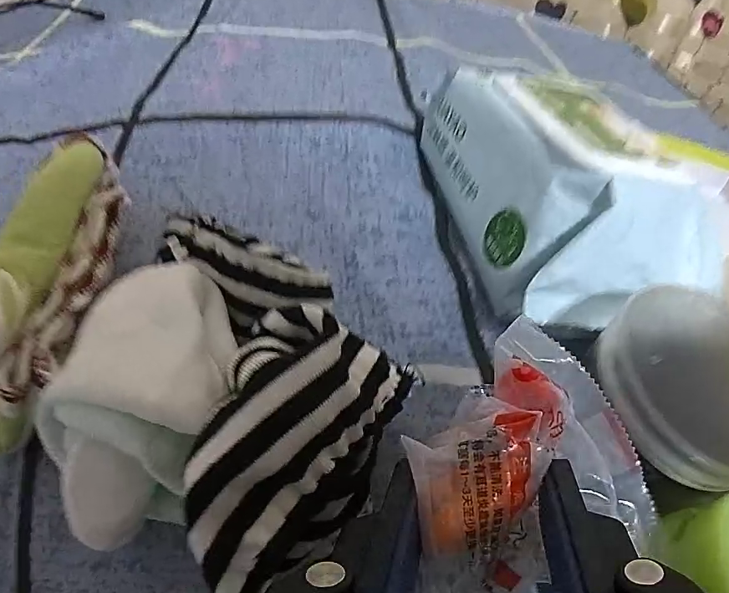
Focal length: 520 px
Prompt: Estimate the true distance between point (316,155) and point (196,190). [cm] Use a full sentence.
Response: A straight line from point (316,155) to point (196,190) would be 6.4 cm long.

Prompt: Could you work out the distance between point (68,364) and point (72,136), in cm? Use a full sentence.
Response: The direct distance between point (68,364) and point (72,136) works out to 18.8 cm.

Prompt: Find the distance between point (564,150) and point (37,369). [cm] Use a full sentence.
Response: In the real scene, point (564,150) and point (37,369) are separated by 18.2 cm, point to point.

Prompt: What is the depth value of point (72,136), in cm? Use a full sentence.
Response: The camera is separated from point (72,136) by 24.6 cm.

